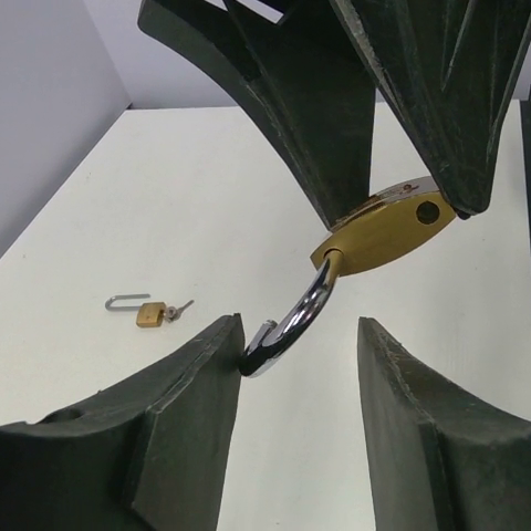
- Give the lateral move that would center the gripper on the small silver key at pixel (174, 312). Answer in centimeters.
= 16 to the left
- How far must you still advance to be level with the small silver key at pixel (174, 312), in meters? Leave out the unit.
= 0.22
